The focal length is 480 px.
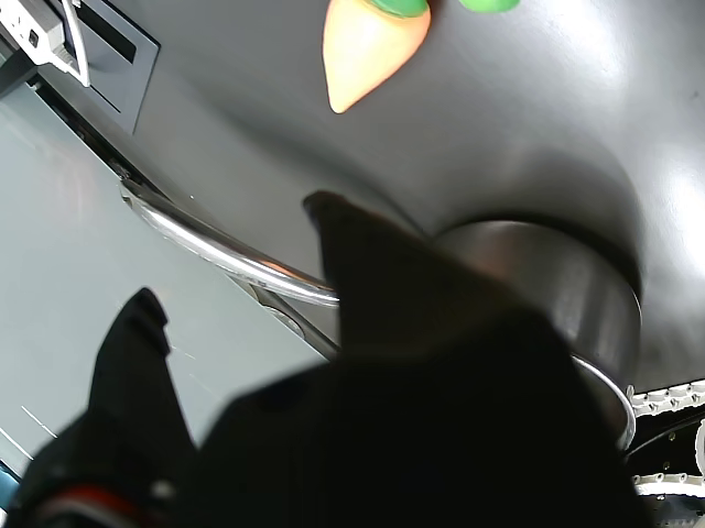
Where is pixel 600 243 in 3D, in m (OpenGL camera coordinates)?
(0.177, 0.016, -0.284)

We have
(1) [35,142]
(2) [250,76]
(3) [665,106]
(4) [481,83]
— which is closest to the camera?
(3) [665,106]

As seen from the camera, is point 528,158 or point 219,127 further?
point 219,127

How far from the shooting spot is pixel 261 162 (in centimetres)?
40.6

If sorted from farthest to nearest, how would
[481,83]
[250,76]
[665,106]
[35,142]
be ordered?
[35,142], [250,76], [481,83], [665,106]

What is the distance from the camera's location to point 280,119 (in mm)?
352

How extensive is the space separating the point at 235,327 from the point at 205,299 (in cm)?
5.2

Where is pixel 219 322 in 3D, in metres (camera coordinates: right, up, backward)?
(-0.153, -0.070, -0.582)

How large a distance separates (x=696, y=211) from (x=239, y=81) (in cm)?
34.1

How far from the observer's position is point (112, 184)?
545 mm

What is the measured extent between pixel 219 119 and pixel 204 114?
0.71 inches

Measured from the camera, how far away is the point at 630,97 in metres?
0.199

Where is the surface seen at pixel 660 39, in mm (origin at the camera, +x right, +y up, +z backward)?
(158, 114, -163)

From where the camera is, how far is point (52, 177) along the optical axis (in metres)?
0.498

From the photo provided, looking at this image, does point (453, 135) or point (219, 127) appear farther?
point (219, 127)

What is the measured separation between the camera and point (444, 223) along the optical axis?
13.82 inches

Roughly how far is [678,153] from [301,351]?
1.747 feet

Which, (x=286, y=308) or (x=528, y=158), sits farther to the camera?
(x=286, y=308)

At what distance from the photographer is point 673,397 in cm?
33.2

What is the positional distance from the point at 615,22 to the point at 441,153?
15.5cm

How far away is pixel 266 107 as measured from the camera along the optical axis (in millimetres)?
350

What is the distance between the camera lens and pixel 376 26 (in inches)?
8.00

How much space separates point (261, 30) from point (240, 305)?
1.278 ft
